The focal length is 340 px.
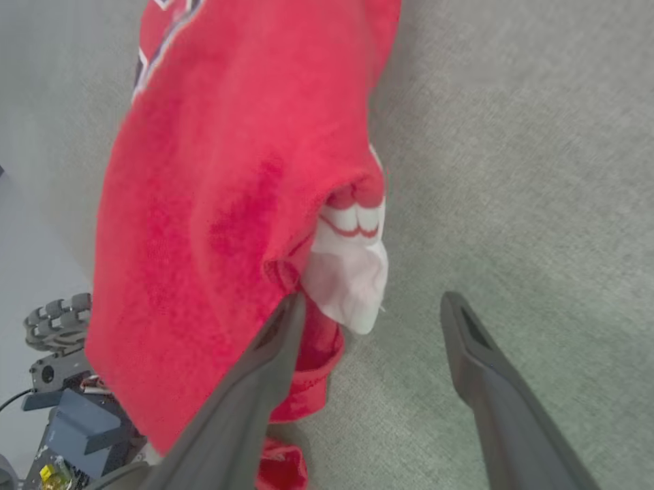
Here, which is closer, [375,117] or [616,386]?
[616,386]

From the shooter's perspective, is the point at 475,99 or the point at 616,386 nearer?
the point at 616,386

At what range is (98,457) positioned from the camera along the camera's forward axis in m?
0.427

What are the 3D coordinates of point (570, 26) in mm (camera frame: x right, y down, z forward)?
(112, -101, 140)

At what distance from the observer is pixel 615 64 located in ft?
0.430

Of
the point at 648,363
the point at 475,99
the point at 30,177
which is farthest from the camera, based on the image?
the point at 30,177

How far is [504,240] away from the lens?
0.138 meters

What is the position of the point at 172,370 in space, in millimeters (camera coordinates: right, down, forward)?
(-62, 51, 143)

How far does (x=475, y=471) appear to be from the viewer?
5.28 inches

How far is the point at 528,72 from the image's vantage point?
143 millimetres

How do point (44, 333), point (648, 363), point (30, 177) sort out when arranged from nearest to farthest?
point (648, 363) → point (30, 177) → point (44, 333)

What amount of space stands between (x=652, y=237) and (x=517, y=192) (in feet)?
0.177

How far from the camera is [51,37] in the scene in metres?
0.285

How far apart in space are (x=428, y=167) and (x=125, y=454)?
52.0 centimetres

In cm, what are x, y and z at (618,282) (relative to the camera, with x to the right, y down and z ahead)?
(11.5, 1.5, 12.0)

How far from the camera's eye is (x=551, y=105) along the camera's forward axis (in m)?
0.137

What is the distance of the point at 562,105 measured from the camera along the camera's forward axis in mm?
136

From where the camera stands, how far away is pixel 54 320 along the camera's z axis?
1.497 feet

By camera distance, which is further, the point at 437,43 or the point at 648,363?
the point at 437,43

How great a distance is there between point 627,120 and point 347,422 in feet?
0.596

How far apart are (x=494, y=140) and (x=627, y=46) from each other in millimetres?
71

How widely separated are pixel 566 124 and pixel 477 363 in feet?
0.395

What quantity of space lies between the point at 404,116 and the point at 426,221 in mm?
54
